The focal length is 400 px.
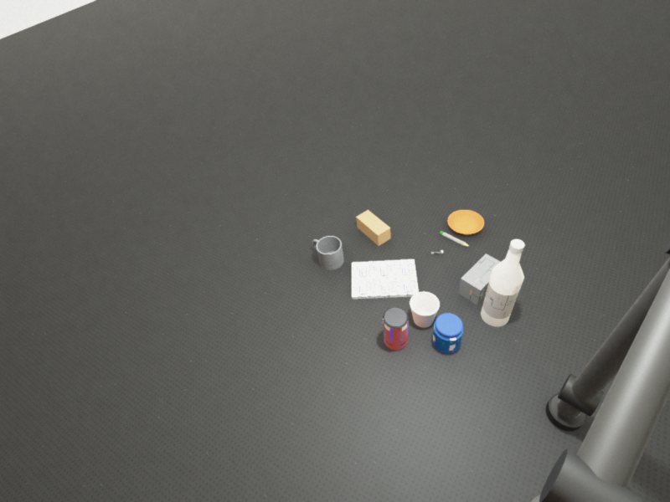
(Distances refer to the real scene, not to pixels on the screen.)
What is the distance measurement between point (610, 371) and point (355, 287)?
0.699 meters

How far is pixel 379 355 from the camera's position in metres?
1.106

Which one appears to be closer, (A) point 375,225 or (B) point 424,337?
(B) point 424,337

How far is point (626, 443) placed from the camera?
0.389m

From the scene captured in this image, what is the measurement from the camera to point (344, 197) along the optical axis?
1577 mm

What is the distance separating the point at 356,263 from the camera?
132.6 centimetres

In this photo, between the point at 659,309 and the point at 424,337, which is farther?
the point at 424,337

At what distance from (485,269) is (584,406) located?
438mm

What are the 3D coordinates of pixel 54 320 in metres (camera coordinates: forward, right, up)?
(1.327, -0.934, -0.233)

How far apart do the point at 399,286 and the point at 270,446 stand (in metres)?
0.578

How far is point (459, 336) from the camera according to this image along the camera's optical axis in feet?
3.386

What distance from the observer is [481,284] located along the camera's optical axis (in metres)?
1.134

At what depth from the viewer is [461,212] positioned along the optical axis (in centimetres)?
141.7

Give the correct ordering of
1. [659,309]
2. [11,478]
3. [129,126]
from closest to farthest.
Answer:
[659,309] < [11,478] < [129,126]

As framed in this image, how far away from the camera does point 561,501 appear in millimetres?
379

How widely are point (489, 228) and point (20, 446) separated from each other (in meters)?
1.522

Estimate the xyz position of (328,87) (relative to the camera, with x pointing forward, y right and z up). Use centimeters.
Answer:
(223.5, -3.5, 91.9)
